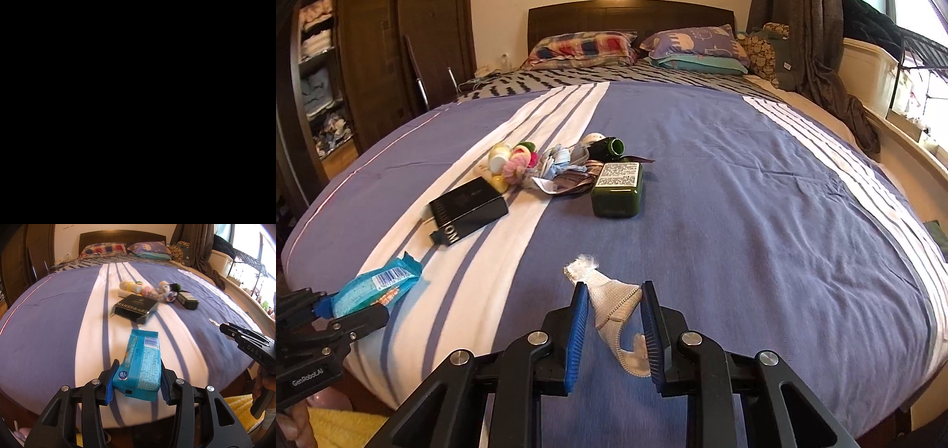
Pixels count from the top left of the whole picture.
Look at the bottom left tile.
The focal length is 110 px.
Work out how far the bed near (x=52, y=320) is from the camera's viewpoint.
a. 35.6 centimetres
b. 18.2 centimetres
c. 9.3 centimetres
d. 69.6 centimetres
b
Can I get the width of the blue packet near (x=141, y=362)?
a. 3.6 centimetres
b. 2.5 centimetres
a
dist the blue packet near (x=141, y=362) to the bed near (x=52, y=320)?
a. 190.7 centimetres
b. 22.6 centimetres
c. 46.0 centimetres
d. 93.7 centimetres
b
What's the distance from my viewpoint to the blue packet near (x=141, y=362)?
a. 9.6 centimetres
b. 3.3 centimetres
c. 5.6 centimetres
a
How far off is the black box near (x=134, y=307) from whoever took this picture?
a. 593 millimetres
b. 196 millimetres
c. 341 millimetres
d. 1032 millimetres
b
